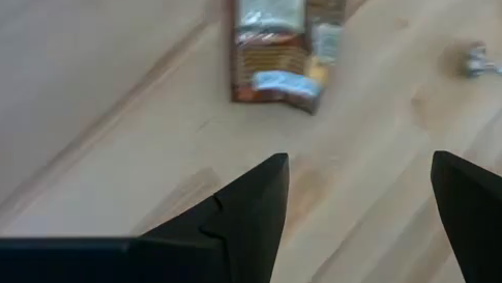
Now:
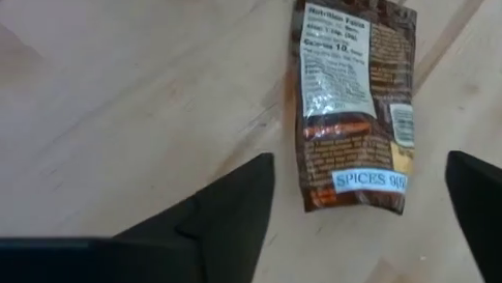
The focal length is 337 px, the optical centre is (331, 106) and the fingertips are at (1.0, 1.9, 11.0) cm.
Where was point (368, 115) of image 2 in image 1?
[297, 30]
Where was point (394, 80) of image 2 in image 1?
[329, 3]
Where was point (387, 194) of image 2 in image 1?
[300, 95]
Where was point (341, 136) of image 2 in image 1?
[269, 43]
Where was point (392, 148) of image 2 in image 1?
[313, 59]
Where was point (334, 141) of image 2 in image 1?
[263, 47]
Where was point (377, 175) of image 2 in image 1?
[294, 79]
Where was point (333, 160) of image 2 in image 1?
[259, 62]
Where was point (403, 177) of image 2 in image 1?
[316, 83]
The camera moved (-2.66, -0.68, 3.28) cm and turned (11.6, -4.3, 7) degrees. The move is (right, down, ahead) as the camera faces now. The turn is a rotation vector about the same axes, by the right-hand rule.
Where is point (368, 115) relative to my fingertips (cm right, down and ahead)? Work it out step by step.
Same point in image 1: (297, 30)
Lens distortion: small
Corrected for the turn = (297, 30) rotated by (-11.6, 4.3, -7) degrees = (318, 103)
Disparity in x = 318 - 368 = -50 px
Pixels from centre = 318 - 331 = -13 px
Depth = (focal length · move right - pixels from centre · move ahead) / disparity = (337 · (-2.66) - (-13) · 3.28) / (-50) = (-896.42 - (-42.64)) / (-50) = -853.78 / (-50) = 17.1 cm
Right of the camera = (x - centre x) · depth / focal length = (368 - 331) · 17.1 / 337 = 1.9 cm
Down from the camera = (y - centre y) · depth / focal length = (115 - 106) · 17.1 / 337 = 0.5 cm
From the fingertips = (right, down, depth) - fingertips = (1.9, 0.5, 17.1) - (1.0, 1.9, 11.0) = (0.9, -1.4, 6.1) cm
Between the fingers? no
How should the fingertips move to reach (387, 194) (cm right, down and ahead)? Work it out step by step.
Same point in image 1: (300, 95)
Lens distortion: small
Corrected for the turn = (300, 95) rotated by (-11.6, 4.3, -7) degrees = (328, 166)
Disparity in x = 328 - 387 = -59 px
Pixels from centre = 328 - 331 = -3 px
Depth = (focal length · move right - pixels from centre · move ahead) / disparity = (337 · (-2.66) - (-3) · 3.28) / (-59) = (-896.42 - (-9.84)) / (-59) = -886.58 / (-59) = 15.0 cm
Right of the camera = (x - centre x) · depth / focal length = (387 - 331) · 15.0 / 337 = 2.5 cm
Down from the camera = (y - centre y) · depth / focal length = (194 - 106) · 15.0 / 337 = 3.9 cm
From the fingertips = (right, down, depth) - fingertips = (2.5, 3.9, 15.0) - (1.0, 1.9, 11.0) = (1.5, 2.0, 4.0) cm
Between the fingers? no
